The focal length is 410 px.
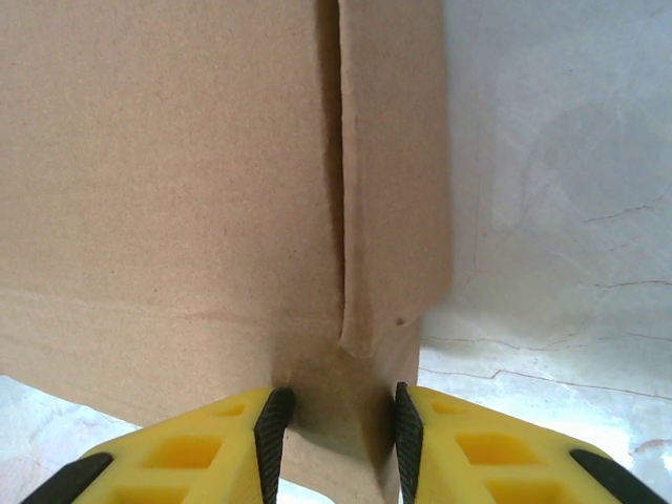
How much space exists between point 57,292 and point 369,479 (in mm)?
117

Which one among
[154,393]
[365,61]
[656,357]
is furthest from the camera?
[154,393]

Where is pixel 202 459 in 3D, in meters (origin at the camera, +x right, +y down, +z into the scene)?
(-0.022, 0.035, 0.070)

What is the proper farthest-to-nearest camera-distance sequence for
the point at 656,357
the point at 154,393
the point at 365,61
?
1. the point at 154,393
2. the point at 656,357
3. the point at 365,61

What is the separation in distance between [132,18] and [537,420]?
0.137m

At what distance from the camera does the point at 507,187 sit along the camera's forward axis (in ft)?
0.335

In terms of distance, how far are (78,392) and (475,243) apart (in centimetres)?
15.8

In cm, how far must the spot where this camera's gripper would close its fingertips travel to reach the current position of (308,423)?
0.8

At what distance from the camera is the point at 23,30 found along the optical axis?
0.107 m

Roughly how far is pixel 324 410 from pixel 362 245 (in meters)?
0.040

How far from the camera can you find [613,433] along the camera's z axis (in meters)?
0.100

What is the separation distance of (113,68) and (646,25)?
113 millimetres

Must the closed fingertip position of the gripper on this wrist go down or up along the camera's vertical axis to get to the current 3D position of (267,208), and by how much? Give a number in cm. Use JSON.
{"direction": "up", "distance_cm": 4.4}

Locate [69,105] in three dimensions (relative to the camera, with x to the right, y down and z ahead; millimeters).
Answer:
(-66, -38, 104)

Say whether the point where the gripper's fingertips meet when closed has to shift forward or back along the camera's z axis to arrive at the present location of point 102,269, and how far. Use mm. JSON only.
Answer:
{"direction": "forward", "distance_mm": 25}

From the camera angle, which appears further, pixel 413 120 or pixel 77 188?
pixel 77 188

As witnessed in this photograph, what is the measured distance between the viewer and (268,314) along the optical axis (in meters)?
0.087

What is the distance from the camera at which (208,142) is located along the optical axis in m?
0.083

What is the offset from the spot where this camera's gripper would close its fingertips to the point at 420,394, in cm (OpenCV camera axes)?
(1.6, -0.7, -1.1)

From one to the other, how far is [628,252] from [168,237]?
4.15 inches

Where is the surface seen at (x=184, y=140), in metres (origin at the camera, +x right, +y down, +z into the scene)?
(-0.031, -0.024, 0.086)

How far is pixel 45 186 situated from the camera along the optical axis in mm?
121

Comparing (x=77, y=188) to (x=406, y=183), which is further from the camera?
(x=77, y=188)

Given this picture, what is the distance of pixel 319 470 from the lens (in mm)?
100

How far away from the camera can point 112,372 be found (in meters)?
0.137

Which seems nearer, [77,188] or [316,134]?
[316,134]

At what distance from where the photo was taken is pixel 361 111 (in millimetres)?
68
